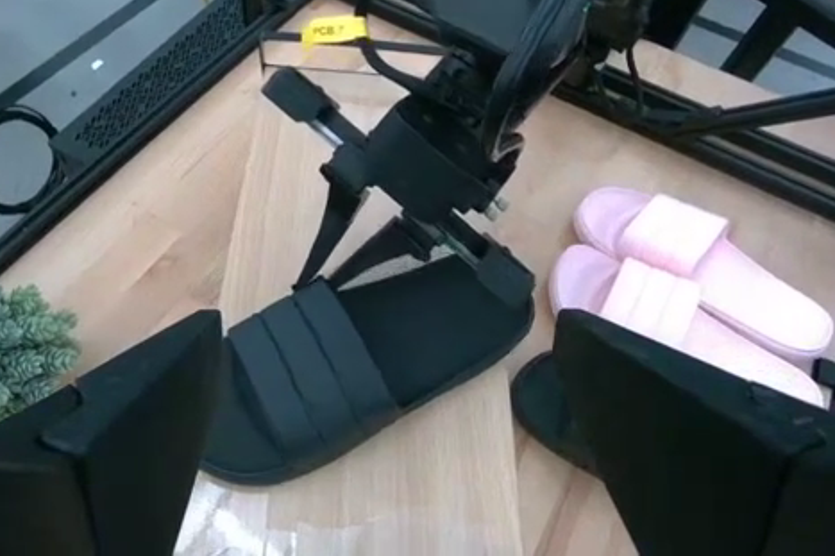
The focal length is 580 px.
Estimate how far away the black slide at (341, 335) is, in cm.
32.3
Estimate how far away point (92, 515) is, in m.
0.06
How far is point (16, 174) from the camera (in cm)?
157.1
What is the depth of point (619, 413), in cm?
8.6
